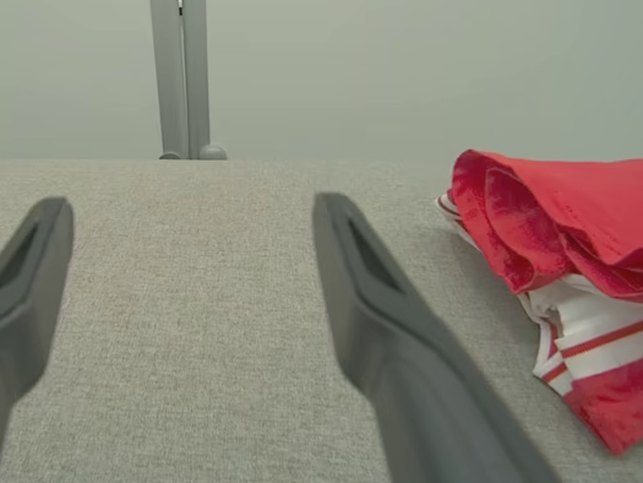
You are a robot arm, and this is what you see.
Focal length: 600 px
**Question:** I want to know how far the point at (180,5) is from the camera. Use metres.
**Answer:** About 0.756 m from the camera.

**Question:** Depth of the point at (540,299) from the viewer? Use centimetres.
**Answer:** Estimated at 32.3 cm.

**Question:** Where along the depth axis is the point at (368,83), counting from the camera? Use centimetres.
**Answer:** 83.5 cm, roughly.

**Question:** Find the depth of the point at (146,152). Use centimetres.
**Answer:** About 84.9 cm from the camera.

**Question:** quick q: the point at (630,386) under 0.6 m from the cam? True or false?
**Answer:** true

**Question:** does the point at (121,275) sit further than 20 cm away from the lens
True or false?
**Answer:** true

